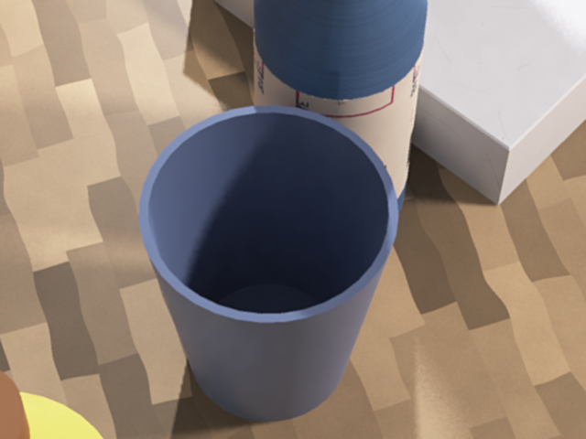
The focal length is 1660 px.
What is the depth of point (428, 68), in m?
0.630
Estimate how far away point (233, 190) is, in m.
0.573
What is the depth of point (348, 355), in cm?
57.3
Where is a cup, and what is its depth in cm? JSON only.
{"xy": [268, 250], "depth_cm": 60.2}
